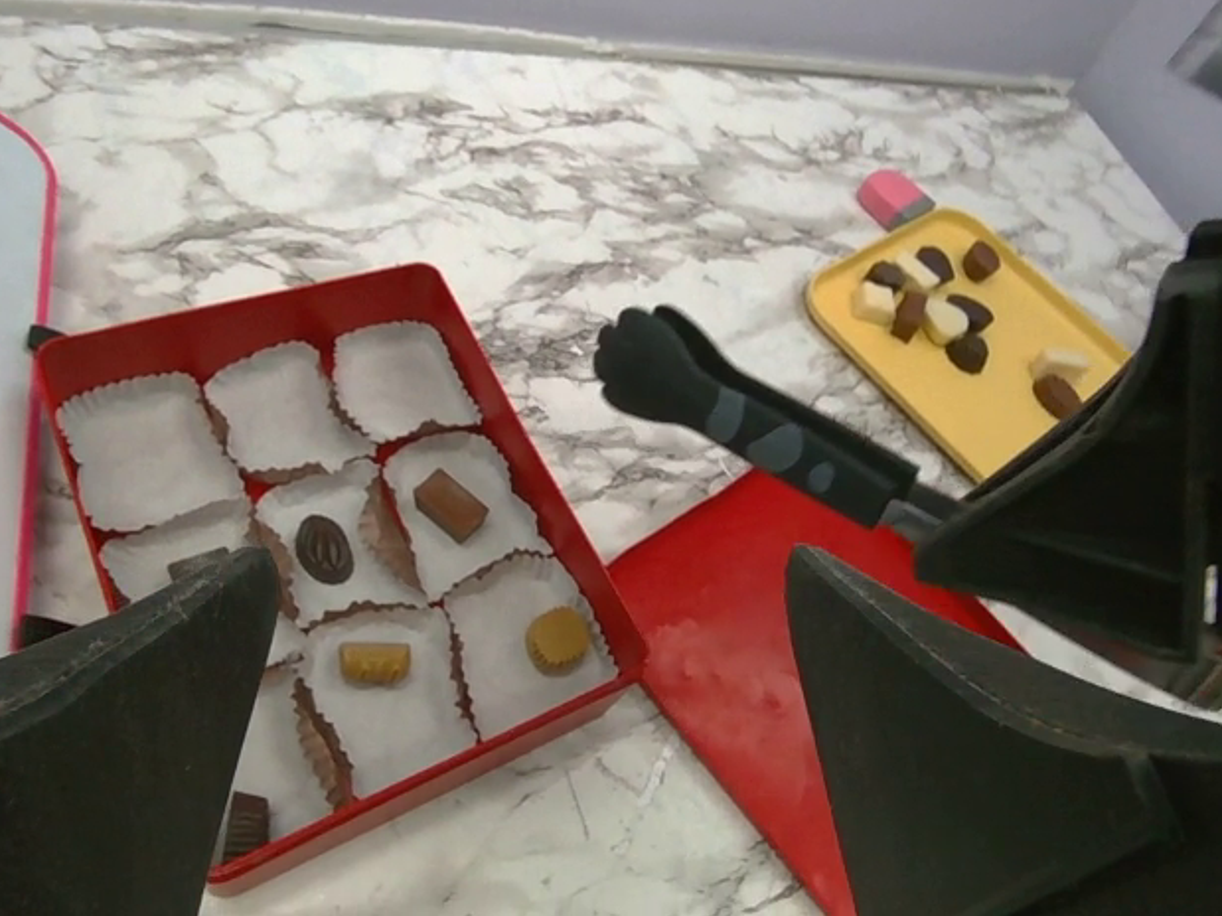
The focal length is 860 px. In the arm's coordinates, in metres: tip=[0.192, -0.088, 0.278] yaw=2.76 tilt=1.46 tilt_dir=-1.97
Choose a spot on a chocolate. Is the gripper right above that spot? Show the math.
Chocolate: at (455, 510)
Going straight down, the gripper lands at: (406, 839)
Gap right in the image ≈ 0.008 m
Gap up in the image ≈ 0.152 m
Image right, in the arm's axes = (cos(yaw), sin(yaw)) = (cos(2.76), sin(2.76)) = (-0.928, 0.372)
Image up, in the arm's axes = (-sin(yaw), cos(yaw)) = (-0.372, -0.928)
Move = gap right · image right + gap up · image up = 0.008 · (-0.928, 0.372) + 0.152 · (-0.372, -0.928) = (-0.064, -0.138) m
Goal = tip + move = (0.192, -0.088) + (-0.064, -0.138) = (0.128, -0.226) m
Length of the move = √((-0.064)² + (-0.138)²) = 0.152 m
Lined up (within 0.02 m)? 0.152 ≥ 0.02, so no
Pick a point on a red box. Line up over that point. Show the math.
Red box: at (198, 338)
Going straight down, the gripper lands at: (406, 839)
Gap right in the image ≈ -0.129 m
Gap up in the image ≈ 0.221 m
Image right, in the arm's axes = (cos(yaw), sin(yaw)) = (cos(2.76), sin(2.76)) = (-0.928, 0.372)
Image up, in the arm's axes = (-sin(yaw), cos(yaw)) = (-0.372, -0.928)
Move = gap right · image right + gap up · image up = -0.129 · (-0.928, 0.372) + 0.221 · (-0.372, -0.928) = (0.038, -0.253) m
Goal = tip + move = (0.192, -0.088) + (0.038, -0.253) = (0.230, -0.341) m
Length of the move = √(0.038² + (-0.253)²) = 0.256 m
Lined up before the move (within 0.02 m)? 0.256 ≥ 0.02, so no
